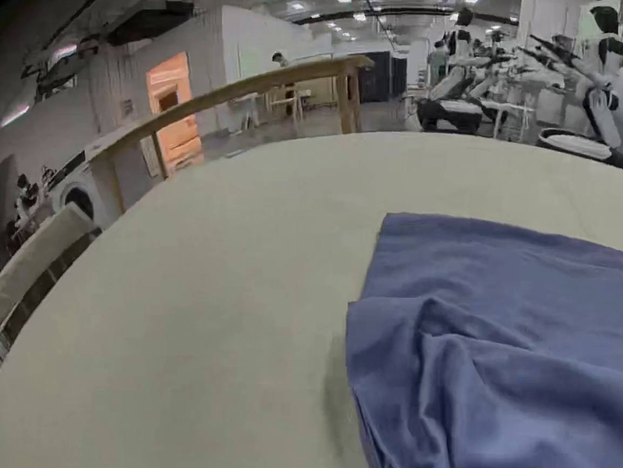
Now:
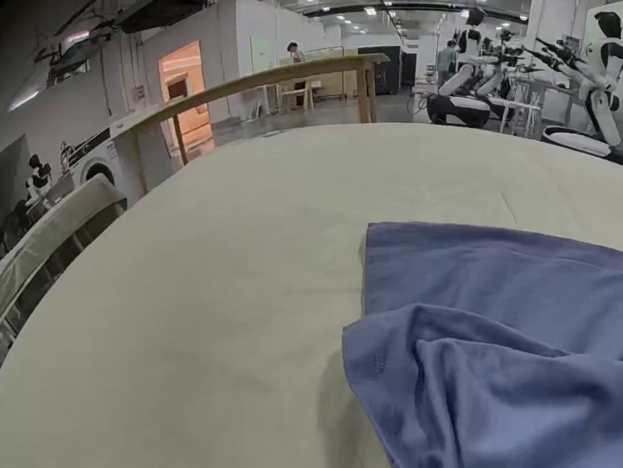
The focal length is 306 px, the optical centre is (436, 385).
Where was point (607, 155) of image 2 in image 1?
[608, 157]
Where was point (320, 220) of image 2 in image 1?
[220, 324]
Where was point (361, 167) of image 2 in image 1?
[306, 205]
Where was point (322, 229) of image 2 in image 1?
[217, 346]
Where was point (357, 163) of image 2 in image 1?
[304, 197]
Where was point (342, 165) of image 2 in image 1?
[285, 201]
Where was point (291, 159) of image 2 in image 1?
[234, 193]
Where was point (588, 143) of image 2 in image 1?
[587, 146]
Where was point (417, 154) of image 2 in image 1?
[386, 176]
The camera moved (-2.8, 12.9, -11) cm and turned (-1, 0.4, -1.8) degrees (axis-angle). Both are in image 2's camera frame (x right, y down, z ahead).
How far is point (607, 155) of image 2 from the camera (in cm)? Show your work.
Same point in image 1: (608, 157)
Lens distortion: too large to triangulate
Estimated depth ≈ 166.3 cm
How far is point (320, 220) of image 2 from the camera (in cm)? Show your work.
Same point in image 1: (220, 324)
Lens distortion: too large to triangulate
Estimated depth ≈ 29.2 cm
